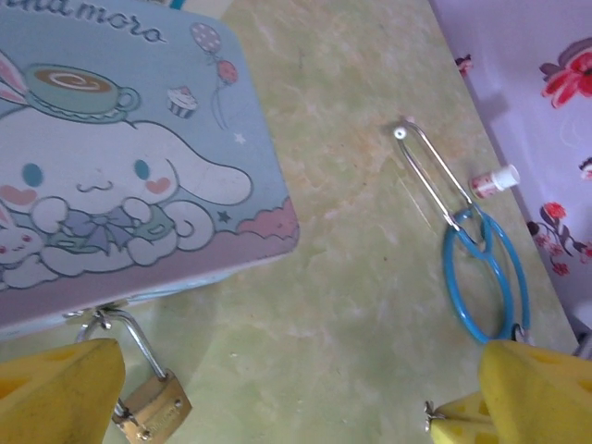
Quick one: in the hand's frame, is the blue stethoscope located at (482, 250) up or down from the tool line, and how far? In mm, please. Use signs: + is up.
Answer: -159
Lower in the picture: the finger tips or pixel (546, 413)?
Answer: pixel (546, 413)
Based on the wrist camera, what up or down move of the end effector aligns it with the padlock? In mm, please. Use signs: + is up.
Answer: -81
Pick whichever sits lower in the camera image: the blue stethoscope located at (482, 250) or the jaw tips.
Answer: the jaw tips
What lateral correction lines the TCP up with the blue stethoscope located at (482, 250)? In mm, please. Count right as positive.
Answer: +207
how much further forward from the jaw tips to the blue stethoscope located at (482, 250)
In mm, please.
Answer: 282
